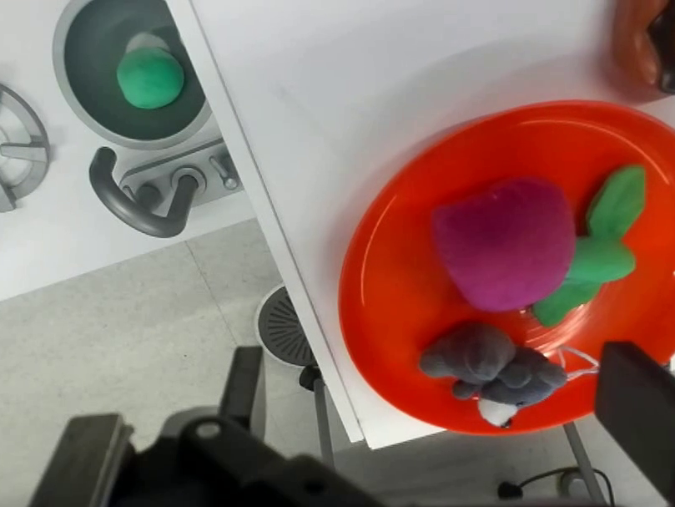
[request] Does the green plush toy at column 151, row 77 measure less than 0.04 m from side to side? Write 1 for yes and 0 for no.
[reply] 0
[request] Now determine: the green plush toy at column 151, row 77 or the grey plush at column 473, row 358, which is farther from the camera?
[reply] green plush toy
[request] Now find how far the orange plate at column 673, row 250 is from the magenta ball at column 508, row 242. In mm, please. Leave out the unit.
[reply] 107
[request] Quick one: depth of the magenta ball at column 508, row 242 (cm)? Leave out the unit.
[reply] 25.4
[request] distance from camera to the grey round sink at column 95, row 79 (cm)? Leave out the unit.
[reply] 61.8
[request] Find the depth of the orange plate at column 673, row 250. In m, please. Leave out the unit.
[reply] 0.301
